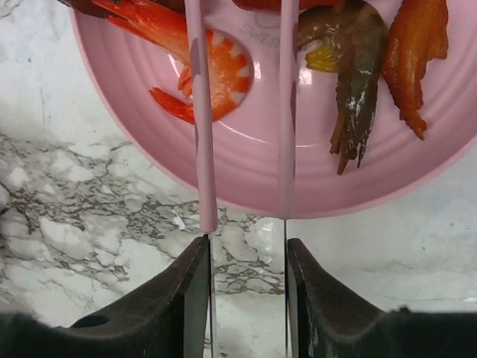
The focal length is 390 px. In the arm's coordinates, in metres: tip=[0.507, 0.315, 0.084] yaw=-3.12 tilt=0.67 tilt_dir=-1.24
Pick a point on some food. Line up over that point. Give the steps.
Food: pixel (417, 40)
Spot straight below the gripper: (272, 221)
Offset right in the picture ~ 0.060 m
Offset up in the picture ~ 0.076 m
Picture right, in the arm's axes = (cos(yaw), sin(yaw)) = (cos(-3.12), sin(-3.12)) = (-1.000, -0.022)
Picture up, in the arm's axes = (-sin(yaw), cos(yaw)) = (0.022, -1.000)
Move = offset right * picture right + offset up * picture up = 0.060 * (-1.000, -0.022) + 0.076 * (0.022, -1.000) = (-0.058, -0.077) m
Goal = tip + move = (0.507, 0.315) + (-0.058, -0.077) = (0.449, 0.238) m
Length of the move = sqrt((-0.058)**2 + (-0.077)**2) = 0.096 m
Lined up already (within 0.02 m)? 0.096 >= 0.02, so no
